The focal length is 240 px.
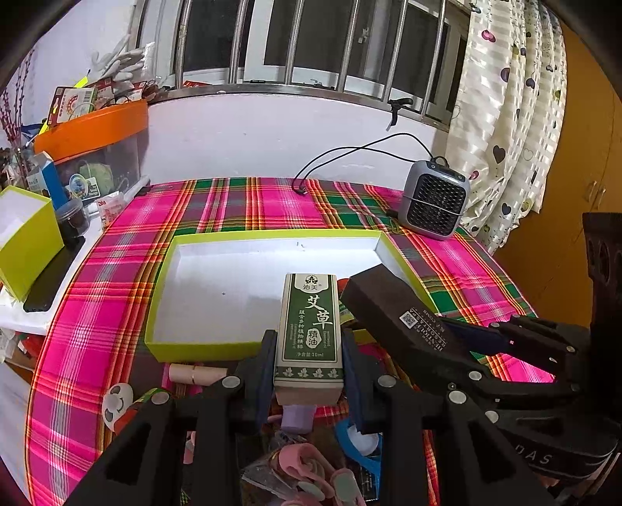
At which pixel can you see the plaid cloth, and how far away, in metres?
[241,210], 0.382 metres

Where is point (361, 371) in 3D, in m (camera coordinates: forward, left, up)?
(0.084, -0.020, -0.038)

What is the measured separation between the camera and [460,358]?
0.101 meters

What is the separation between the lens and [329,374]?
98 mm

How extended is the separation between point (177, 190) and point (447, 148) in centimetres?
74.1

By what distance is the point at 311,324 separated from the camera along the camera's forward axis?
0.380 feet

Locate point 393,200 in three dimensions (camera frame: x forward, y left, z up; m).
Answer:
(0.511, -0.198, 0.169)

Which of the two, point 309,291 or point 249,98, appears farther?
point 249,98

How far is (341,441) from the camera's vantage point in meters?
0.132

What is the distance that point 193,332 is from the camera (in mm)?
204

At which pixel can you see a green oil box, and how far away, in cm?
(308, 323), 11.6 cm

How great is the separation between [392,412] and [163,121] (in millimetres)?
692

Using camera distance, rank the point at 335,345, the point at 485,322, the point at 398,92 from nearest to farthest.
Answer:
1. the point at 335,345
2. the point at 485,322
3. the point at 398,92

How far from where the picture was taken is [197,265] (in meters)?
0.269

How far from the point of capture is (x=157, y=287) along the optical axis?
0.200 m

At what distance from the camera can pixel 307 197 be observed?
45.0 cm

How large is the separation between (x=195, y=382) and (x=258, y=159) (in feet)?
1.865

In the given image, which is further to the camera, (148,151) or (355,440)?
(148,151)

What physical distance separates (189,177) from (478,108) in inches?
33.65
